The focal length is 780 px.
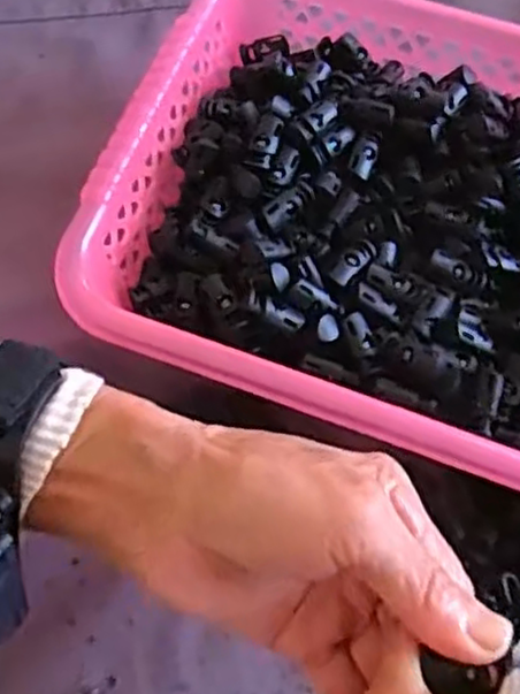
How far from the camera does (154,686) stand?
35.0cm

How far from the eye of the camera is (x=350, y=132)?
37.0cm

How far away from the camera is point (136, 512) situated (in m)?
0.266

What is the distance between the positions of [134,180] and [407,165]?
13.3cm

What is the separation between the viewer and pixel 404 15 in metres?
0.376

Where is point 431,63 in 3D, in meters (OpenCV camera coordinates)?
(0.092, -0.151, 0.393)

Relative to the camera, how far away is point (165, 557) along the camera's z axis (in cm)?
26.7

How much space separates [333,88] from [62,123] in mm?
155

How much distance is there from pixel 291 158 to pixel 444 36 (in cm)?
10.9

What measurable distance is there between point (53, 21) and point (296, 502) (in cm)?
35.0

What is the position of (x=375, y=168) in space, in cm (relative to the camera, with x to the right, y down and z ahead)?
(5.7, -8.8, 37.1)

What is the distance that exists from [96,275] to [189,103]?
10.4cm

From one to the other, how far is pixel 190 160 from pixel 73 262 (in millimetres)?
79

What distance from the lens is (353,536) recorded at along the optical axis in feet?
0.802

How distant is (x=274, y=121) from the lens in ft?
1.164

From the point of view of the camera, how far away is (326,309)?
1.128ft

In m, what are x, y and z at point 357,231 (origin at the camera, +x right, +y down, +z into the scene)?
(0.046, -0.055, 0.362)

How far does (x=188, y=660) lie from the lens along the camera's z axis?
1.157 ft
